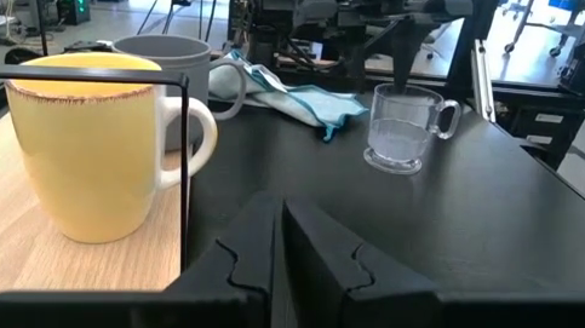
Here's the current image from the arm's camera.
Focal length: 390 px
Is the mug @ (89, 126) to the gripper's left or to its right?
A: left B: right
A
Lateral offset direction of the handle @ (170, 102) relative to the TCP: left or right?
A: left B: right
A
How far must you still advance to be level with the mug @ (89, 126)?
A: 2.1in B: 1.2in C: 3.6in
C
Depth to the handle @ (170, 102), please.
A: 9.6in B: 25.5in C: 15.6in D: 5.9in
A
